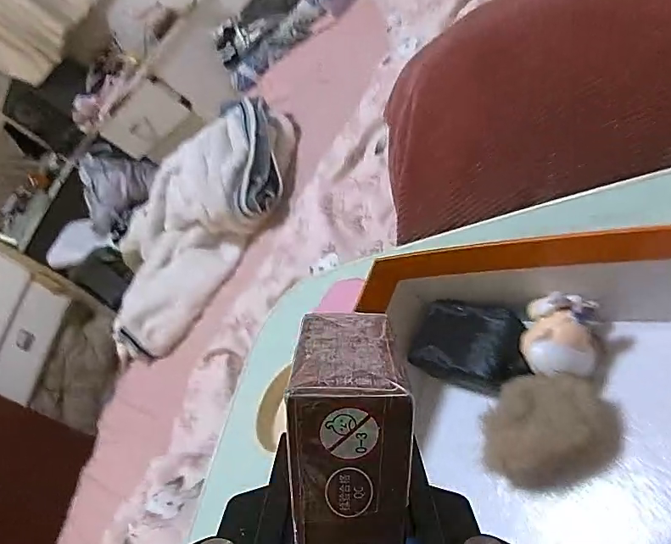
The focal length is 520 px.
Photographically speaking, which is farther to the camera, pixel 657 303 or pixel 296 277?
pixel 296 277

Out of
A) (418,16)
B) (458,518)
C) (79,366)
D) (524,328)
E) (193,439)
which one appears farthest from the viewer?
(79,366)

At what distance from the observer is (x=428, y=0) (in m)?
0.831

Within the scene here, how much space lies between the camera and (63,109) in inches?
71.87

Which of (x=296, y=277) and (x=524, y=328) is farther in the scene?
(x=296, y=277)

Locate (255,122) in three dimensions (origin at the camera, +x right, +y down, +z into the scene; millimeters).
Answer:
(-154, -293, 981)

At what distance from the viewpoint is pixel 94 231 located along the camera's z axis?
165.1 cm

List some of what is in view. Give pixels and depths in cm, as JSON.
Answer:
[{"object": "small brown card box", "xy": [349, 480], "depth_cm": 8.5}]

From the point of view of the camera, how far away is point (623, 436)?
0.190 metres

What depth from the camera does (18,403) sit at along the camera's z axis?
1519 mm

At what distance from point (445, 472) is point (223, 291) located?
73.4 cm

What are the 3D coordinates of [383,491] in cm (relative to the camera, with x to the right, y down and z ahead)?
(0.8, 3.8, 8.6)

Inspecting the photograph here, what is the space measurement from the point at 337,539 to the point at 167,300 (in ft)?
3.045

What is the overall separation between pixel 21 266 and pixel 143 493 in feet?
5.338

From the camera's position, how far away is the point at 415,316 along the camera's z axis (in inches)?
11.05

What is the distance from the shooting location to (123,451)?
878 millimetres

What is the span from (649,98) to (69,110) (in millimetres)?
2102

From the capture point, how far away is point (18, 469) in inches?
56.84
